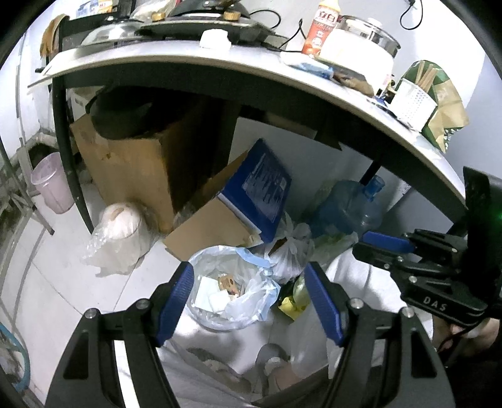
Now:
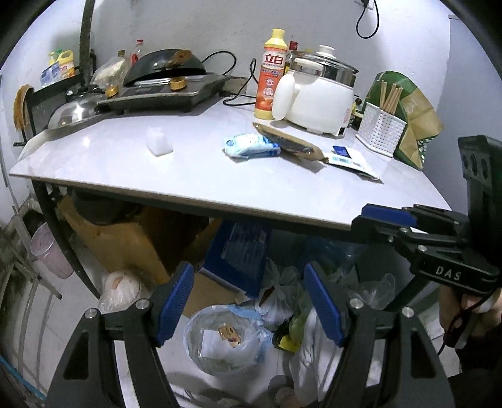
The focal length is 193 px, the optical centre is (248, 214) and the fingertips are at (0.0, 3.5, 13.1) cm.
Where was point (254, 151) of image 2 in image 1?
[310, 68]
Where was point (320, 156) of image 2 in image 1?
[367, 89]
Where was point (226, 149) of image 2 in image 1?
[286, 59]
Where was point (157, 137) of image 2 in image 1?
[218, 34]
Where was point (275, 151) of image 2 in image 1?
[328, 74]
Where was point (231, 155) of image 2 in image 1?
[290, 64]
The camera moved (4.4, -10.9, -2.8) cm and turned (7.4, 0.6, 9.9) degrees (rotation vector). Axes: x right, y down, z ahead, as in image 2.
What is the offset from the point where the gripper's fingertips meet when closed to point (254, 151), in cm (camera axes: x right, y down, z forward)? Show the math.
Same point in image 1: (310, 68)
Lens distortion: too large to triangulate
Estimated depth ~ 26.7 cm
Right of the camera ~ 0.8 cm
Down from the camera ~ -9.0 cm
Offset = (right, down, depth) - fingertips = (0.8, -9.0, 26.7) - (0.0, 3.5, 13.1) = (0.8, -12.5, 13.6) cm
Would closing now pinch that exact spot? no
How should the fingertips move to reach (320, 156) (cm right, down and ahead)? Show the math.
Same point in image 1: (367, 89)
Lens distortion: too large to triangulate
Estimated depth ~ 25.4 cm
Right of the camera ~ 10.3 cm
Down from the camera ~ -8.3 cm
Offset = (right, down, depth) - fingertips = (10.3, -8.3, 25.4) - (0.0, 3.5, 13.1) = (10.3, -11.8, 12.3) cm
Would closing now pinch that exact spot? no
